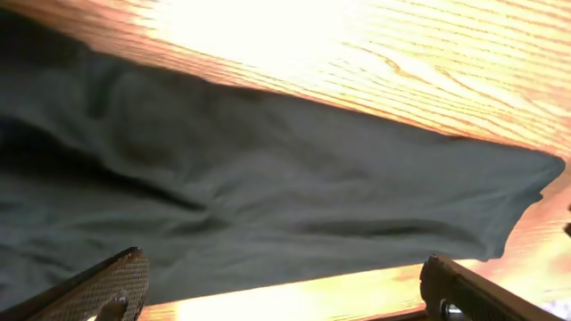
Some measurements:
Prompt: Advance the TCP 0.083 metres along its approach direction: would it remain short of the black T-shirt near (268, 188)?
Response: Yes

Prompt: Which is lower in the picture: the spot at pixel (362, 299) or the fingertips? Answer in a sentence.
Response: In the picture, the spot at pixel (362, 299) appears lower than the fingertips.

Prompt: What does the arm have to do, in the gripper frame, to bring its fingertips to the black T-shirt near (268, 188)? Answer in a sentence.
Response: In gripper coordinates, the offset from the fingertips to the black T-shirt near (268, 188) is 0.6 inches to the left, 2.5 inches down and 5.9 inches forward.

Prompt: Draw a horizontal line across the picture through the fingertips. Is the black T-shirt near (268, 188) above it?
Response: Yes.

